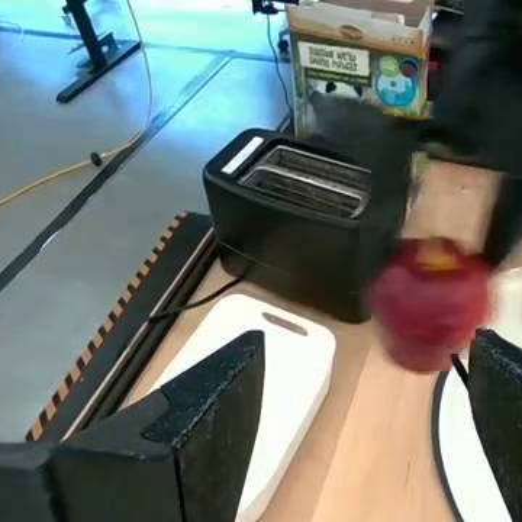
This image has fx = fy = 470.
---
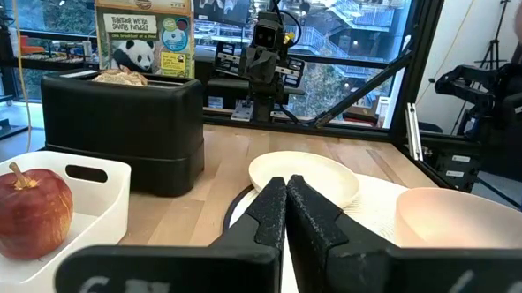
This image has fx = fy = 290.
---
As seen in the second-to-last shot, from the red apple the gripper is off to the left.
